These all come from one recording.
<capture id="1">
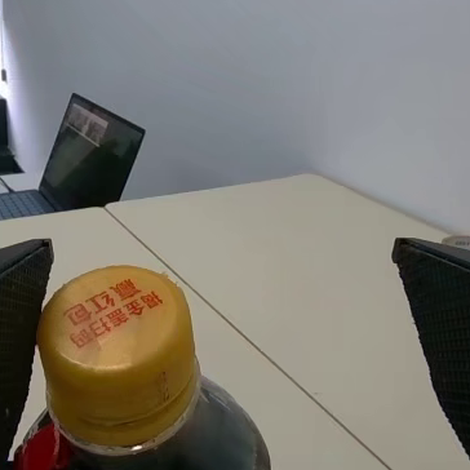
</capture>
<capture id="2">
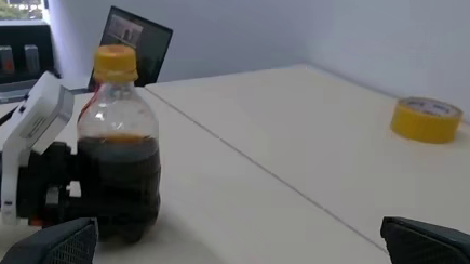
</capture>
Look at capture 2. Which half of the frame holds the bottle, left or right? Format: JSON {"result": "left"}
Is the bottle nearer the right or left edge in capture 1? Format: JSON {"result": "left"}
